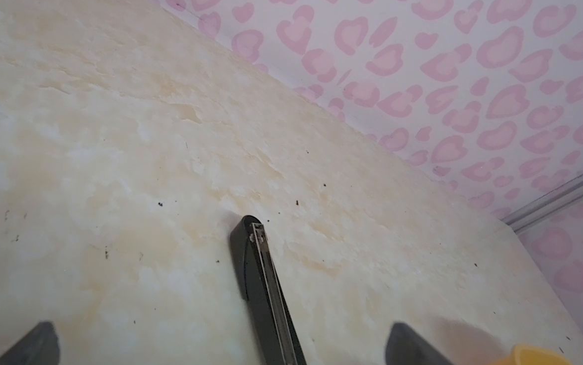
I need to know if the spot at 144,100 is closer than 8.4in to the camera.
No
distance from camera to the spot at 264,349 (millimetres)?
266mm
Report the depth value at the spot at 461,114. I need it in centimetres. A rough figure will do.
76cm
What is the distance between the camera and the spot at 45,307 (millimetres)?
185mm
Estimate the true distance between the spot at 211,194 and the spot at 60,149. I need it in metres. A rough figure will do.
0.15m
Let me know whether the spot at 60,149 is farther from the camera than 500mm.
No
